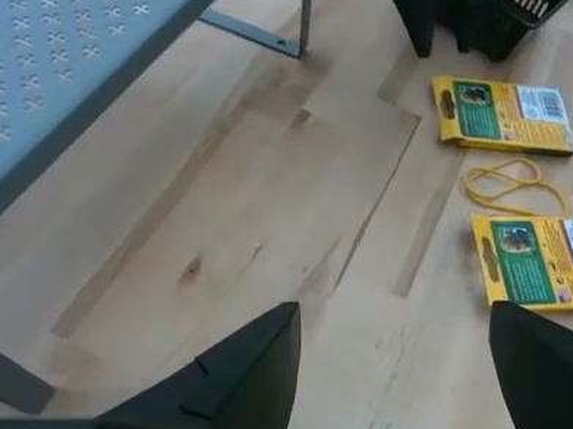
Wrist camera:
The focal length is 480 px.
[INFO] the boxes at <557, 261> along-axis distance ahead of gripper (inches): 7.9
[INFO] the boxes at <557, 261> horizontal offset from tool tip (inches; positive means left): -5.0
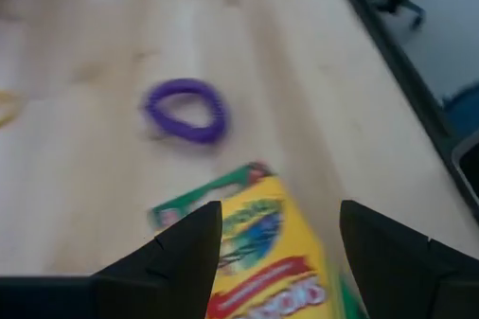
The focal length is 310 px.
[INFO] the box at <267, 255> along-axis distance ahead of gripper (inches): 1.1
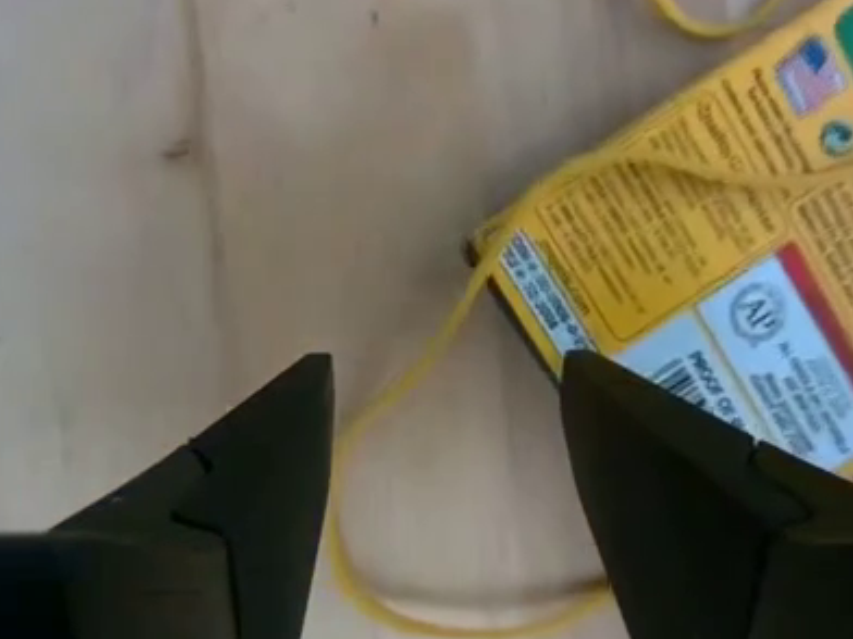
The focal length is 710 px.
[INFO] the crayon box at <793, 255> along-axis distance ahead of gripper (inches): 0.4
